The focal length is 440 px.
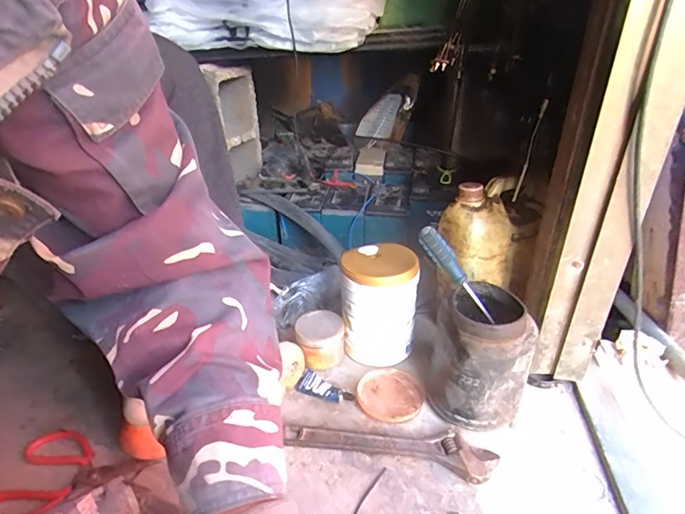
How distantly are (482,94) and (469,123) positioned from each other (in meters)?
0.143

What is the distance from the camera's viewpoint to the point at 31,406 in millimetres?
687

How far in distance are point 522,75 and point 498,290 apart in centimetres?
47.3

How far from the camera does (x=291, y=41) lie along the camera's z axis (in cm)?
101.0

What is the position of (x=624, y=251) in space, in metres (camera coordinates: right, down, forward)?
(0.349, -0.006, 0.545)

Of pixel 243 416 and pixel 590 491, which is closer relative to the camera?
pixel 243 416

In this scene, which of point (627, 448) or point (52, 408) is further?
point (52, 408)

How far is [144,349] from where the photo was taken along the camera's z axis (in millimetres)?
291

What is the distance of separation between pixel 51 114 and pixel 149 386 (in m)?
0.169

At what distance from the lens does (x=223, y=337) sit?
303 mm

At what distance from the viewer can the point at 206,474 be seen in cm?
24.6

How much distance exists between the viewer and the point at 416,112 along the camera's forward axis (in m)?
1.506

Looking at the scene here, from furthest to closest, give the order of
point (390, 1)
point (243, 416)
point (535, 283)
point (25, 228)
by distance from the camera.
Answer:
point (390, 1) > point (535, 283) > point (243, 416) > point (25, 228)

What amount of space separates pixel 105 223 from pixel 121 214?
0.038 ft

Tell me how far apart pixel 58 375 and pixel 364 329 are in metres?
0.512

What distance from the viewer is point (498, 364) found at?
556mm

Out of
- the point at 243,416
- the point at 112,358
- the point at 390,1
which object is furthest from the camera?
the point at 390,1

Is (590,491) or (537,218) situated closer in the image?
(590,491)

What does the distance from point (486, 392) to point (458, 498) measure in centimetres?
13.3

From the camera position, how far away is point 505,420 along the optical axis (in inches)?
24.37

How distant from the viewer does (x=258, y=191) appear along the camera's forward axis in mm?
1055

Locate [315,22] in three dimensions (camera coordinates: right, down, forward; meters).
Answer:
(-0.060, -0.525, 0.988)

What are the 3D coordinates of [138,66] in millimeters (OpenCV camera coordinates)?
(-119, -112, 258)
